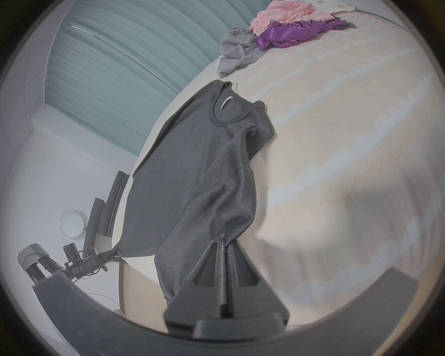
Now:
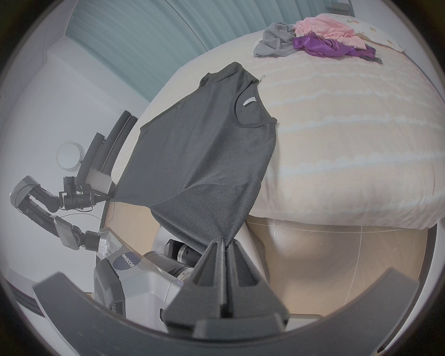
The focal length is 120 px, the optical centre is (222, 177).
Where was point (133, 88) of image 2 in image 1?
[121, 147]
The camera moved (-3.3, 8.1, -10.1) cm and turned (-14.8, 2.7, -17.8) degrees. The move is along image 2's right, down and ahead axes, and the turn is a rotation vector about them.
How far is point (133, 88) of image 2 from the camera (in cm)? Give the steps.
Match in image 1: (121, 147)
Lens distortion: too large to triangulate
Estimated depth: about 177.7 cm
